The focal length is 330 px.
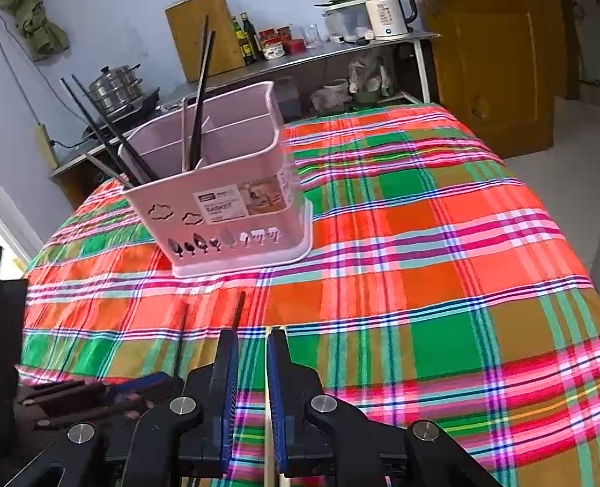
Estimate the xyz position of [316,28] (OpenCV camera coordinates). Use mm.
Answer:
(121, -1051, 1374)

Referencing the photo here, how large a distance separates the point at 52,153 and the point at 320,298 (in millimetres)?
1577

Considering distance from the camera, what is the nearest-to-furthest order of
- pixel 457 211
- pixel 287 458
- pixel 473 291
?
pixel 287 458
pixel 473 291
pixel 457 211

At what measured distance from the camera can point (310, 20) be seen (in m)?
1.392

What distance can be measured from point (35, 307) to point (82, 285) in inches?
3.79

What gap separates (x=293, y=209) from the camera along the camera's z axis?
0.276 m

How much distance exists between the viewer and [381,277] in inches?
9.98

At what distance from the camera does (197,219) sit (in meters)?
0.276

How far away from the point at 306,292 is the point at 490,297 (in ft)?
0.472

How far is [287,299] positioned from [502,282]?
0.171 m

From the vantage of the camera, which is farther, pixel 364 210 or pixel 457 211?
pixel 364 210

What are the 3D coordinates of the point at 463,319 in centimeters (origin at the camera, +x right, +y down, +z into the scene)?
(11.3, 5.0, 20.2)

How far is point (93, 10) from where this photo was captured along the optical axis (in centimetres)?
116.6

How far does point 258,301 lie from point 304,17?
162.5 cm

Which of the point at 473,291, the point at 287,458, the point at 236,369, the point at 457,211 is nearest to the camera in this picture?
the point at 287,458

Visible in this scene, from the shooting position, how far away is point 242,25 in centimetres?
135.9

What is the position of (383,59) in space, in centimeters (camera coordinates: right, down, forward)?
(45.0, -91.6, 144.1)

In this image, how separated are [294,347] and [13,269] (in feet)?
5.759

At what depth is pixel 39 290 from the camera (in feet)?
1.217

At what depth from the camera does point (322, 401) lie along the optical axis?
80 mm

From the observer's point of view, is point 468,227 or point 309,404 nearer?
point 309,404

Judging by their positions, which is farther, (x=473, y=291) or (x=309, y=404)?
(x=473, y=291)

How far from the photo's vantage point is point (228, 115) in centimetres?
29.9
